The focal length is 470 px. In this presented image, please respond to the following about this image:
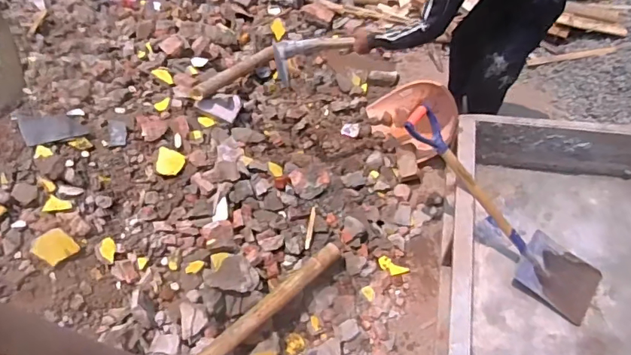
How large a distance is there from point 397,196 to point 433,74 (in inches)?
27.56

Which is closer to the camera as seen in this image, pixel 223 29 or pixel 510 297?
pixel 510 297

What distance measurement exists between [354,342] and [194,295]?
59.1 centimetres

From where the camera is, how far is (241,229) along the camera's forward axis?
1.73 meters

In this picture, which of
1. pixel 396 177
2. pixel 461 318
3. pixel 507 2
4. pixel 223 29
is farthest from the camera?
pixel 223 29

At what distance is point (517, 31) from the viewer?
63.44 inches

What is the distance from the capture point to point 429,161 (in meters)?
2.04

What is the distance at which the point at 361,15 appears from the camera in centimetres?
251.1

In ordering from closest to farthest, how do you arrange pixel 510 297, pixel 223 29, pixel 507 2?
1. pixel 507 2
2. pixel 510 297
3. pixel 223 29

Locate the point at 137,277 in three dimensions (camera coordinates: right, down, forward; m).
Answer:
(-0.585, 0.330, 1.550)

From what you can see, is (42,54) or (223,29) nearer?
(42,54)

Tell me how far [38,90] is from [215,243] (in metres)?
0.84

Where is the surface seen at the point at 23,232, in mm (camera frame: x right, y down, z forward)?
(-916, 174, 1481)

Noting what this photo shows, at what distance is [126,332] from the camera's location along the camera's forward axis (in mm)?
1465

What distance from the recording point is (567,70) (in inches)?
86.68

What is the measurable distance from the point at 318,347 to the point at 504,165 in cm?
106.4

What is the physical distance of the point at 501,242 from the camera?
1.80m

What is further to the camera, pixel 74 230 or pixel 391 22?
pixel 391 22

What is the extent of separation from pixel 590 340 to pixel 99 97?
1.97m

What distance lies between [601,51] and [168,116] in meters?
1.94

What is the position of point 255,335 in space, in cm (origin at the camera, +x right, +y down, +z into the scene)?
(-20.1, 53.1, 158.8)

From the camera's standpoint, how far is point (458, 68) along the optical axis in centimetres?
194.8

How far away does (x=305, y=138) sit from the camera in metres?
2.11
